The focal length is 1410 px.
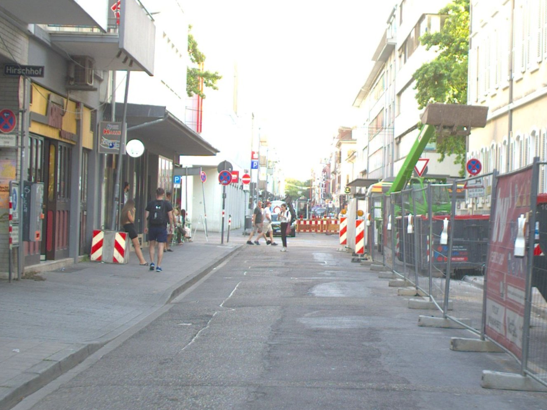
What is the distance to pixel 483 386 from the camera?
41.3 ft

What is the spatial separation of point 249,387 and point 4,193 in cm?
1397

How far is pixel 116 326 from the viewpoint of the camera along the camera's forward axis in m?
19.0

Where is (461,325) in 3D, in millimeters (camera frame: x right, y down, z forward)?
(2542, 1620, 19019)

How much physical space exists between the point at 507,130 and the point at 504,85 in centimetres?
175

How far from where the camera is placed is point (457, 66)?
238ft

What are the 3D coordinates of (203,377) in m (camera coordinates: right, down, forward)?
(-0.64, 1.57, 12.92)

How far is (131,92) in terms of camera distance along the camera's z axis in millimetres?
36155

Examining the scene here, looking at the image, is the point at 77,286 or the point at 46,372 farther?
the point at 77,286

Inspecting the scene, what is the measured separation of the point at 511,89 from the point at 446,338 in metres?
31.1

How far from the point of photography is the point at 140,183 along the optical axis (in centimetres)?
4004

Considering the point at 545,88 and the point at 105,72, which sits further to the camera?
the point at 545,88

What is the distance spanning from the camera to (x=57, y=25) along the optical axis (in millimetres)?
24225

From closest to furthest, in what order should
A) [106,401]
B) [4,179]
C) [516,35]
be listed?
[106,401] → [4,179] → [516,35]

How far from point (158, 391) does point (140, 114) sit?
22.7 meters

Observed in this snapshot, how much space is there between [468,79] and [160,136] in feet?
79.0

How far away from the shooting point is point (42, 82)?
24749 mm

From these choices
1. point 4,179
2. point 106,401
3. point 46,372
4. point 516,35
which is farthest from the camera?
point 516,35

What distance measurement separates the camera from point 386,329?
18851 mm

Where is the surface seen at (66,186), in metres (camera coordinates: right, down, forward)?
(-4.33, -0.39, 29.69)

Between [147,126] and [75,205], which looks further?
[147,126]

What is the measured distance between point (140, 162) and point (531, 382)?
28847 millimetres

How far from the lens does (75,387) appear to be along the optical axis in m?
12.4
